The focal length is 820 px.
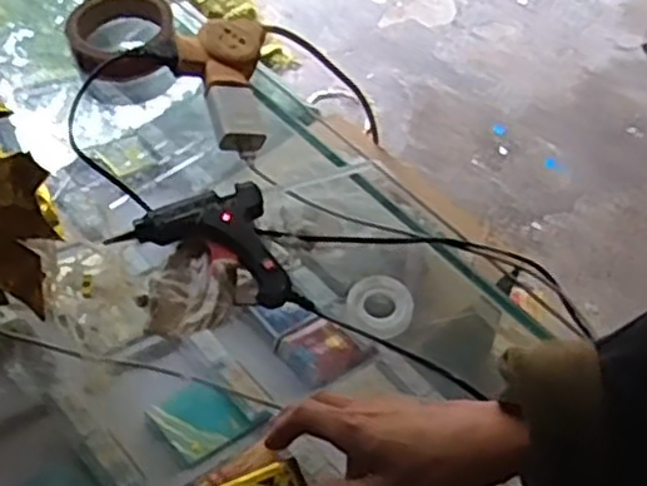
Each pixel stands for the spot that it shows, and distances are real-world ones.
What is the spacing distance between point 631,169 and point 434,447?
56.23 inches

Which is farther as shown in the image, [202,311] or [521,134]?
[521,134]

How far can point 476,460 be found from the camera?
0.427 metres

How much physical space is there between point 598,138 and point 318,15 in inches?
27.72

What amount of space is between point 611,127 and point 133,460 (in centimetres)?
143.8

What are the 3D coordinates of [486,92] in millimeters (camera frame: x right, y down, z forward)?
(360, -334, 1822)

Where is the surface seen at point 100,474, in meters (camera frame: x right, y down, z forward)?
(-0.172, 0.179, 0.627)

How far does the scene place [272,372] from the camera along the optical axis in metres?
0.758

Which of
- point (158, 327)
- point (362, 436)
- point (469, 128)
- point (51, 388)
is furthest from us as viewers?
point (469, 128)

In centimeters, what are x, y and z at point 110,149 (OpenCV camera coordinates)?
(-23.7, -10.4, 90.4)

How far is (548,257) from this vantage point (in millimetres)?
1595

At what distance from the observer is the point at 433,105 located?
1.792m

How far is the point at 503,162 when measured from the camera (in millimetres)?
1716

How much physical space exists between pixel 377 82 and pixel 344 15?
0.747ft

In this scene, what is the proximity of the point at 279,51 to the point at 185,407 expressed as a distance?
1.342 metres

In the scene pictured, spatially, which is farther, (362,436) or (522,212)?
(522,212)

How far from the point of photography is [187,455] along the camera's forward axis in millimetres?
671

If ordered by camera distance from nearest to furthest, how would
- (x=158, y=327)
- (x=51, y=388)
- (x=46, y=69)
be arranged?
(x=158, y=327) < (x=51, y=388) < (x=46, y=69)

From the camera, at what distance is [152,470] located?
2.122ft

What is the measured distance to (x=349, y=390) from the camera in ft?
2.515

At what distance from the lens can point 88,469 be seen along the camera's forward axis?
0.627 meters

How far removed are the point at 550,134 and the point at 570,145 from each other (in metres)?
0.048

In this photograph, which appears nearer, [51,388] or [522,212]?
[51,388]
